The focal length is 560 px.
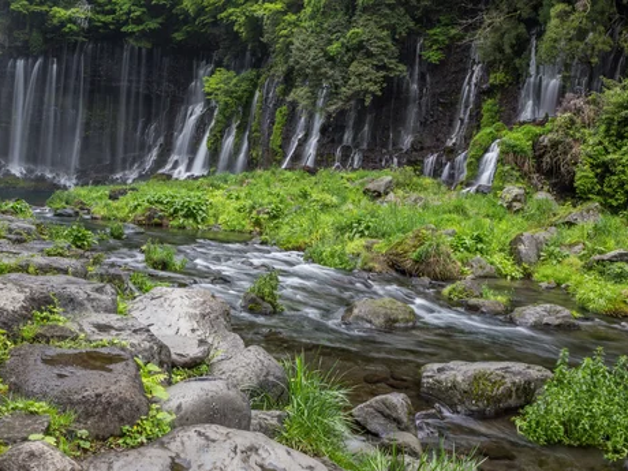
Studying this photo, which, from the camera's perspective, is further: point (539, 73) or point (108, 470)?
point (539, 73)

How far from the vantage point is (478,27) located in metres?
27.0

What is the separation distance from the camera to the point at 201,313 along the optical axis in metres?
5.62

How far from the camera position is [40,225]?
12.7 metres

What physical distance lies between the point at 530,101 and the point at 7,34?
4040cm

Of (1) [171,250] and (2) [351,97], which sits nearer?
(1) [171,250]

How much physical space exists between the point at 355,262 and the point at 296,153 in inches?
722

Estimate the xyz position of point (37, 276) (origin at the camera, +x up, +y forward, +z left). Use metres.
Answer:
(-0.42, 5.60, 2.84)

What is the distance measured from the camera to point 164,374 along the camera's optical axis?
3895 millimetres

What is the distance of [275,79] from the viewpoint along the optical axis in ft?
112

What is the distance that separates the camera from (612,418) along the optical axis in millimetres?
4667

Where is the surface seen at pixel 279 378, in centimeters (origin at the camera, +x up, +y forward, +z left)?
(-121, 470, 30)

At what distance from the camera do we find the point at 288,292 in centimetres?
1022

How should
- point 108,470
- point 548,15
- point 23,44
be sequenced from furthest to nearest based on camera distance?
point 23,44 > point 548,15 > point 108,470

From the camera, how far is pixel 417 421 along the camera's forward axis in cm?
519

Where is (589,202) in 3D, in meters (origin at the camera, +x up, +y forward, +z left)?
(0.93, 16.18, -7.84)

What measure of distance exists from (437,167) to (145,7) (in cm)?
2909

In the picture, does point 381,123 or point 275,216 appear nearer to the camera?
point 275,216

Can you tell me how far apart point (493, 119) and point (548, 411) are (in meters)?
20.9

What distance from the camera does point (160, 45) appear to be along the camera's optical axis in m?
44.4

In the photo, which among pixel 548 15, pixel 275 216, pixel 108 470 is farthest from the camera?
pixel 548 15

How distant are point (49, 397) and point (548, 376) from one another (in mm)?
4751

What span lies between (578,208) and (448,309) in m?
8.04
